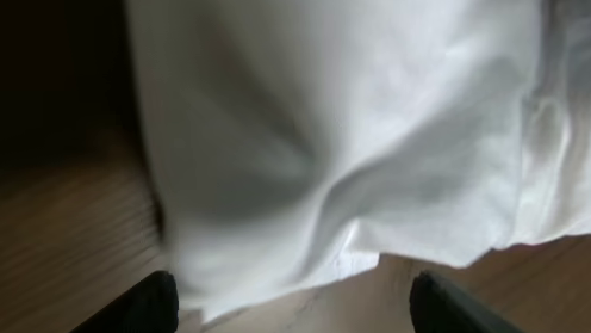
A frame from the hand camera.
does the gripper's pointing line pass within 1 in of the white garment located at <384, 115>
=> no
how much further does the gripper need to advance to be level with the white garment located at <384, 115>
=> 5.3 cm
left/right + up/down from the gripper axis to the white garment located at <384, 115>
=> right 3.0 cm / up 2.6 cm
